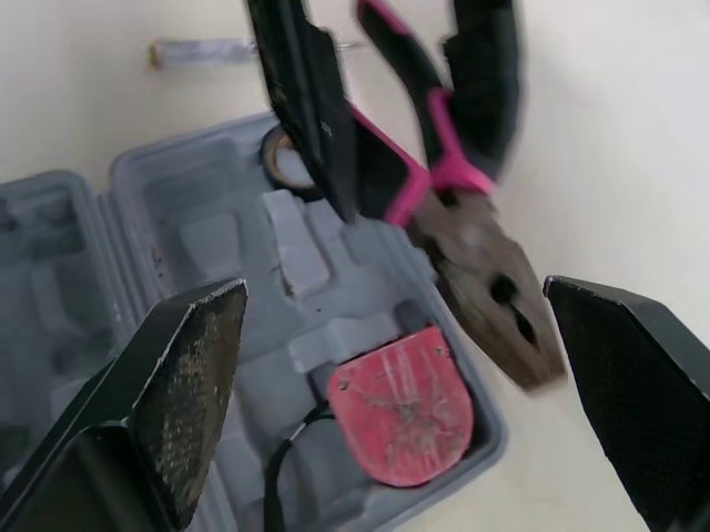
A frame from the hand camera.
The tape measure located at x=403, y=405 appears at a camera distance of 0.19 m.
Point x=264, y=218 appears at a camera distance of 0.22 m.
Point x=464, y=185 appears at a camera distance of 0.13 m.
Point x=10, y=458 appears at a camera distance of 0.17 m.
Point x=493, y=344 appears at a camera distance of 0.12 m.
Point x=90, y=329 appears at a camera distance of 0.19 m.
